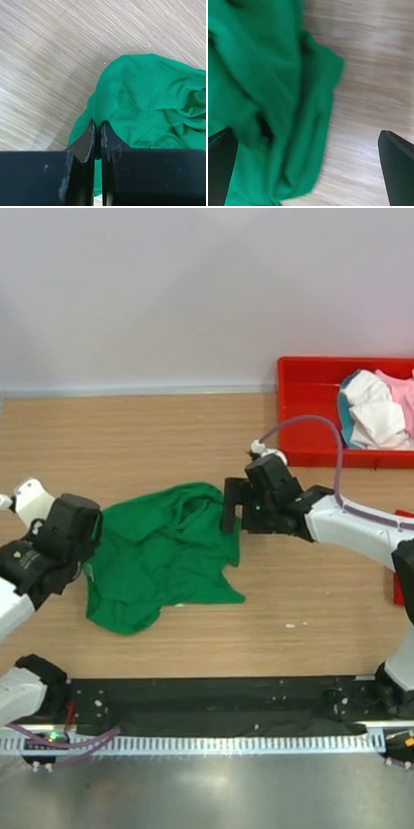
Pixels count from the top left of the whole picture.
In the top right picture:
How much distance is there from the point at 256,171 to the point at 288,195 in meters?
0.032

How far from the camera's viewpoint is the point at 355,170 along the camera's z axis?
0.202 m

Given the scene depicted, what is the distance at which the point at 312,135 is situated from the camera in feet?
0.615

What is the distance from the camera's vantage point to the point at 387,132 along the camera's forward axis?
0.141 meters

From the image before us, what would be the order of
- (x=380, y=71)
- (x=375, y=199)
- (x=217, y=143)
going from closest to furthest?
(x=217, y=143) < (x=380, y=71) < (x=375, y=199)

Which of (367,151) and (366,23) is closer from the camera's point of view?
(366,23)

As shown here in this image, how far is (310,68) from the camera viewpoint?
0.579ft

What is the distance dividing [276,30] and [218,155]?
7.9 centimetres

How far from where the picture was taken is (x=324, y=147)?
20.1 centimetres

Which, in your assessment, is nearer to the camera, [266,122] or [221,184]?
[221,184]

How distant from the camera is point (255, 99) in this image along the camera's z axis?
0.518 ft

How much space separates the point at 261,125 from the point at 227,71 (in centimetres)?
3.9

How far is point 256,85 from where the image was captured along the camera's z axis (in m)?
0.154

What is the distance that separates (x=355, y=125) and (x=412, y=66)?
0.055 metres

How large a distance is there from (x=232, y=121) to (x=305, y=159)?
0.059 metres

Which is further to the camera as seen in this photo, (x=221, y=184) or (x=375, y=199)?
(x=375, y=199)

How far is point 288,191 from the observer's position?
187mm

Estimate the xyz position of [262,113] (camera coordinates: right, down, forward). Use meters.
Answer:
(-0.030, 0.006, 0.166)

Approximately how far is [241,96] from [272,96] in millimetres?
18

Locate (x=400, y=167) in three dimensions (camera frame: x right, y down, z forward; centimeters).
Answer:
(3.8, 2.7, 11.5)

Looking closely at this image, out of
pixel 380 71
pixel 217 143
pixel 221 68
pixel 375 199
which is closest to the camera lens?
pixel 217 143

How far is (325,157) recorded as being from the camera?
0.207 m

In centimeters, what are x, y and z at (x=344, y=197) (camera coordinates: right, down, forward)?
(2.6, 7.3, 21.0)
